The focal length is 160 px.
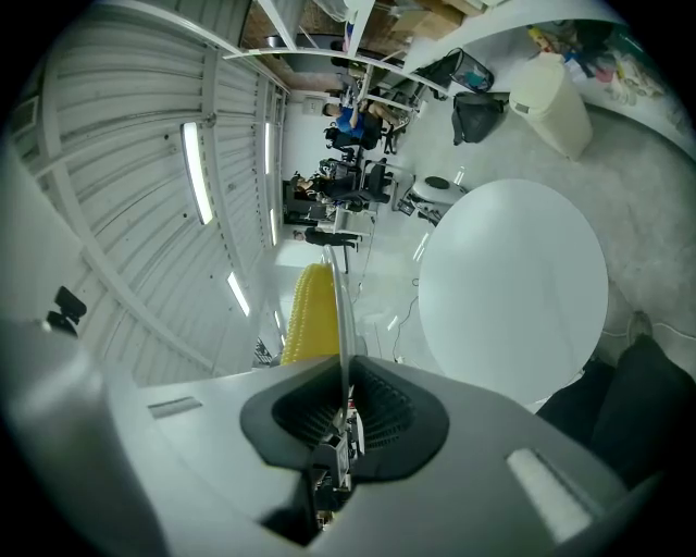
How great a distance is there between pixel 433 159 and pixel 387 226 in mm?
1145

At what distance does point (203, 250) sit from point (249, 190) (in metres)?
2.05

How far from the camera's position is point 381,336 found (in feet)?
7.46

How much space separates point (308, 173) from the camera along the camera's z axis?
4387mm

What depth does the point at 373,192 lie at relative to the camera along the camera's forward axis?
1674 millimetres

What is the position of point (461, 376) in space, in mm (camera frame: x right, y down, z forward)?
(267, 240, 318)

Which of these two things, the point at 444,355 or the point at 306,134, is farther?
the point at 306,134

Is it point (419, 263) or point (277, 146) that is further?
point (277, 146)

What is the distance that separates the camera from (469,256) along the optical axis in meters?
0.34

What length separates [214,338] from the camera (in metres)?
2.36

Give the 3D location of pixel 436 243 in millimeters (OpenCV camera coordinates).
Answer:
(257, -103, 458)

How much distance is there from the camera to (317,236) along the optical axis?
3617 millimetres

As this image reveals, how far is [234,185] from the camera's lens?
256.3 centimetres

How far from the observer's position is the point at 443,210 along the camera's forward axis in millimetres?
984

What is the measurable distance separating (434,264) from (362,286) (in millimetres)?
2881

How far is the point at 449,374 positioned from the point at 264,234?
5378mm

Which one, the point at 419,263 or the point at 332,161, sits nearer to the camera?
the point at 419,263
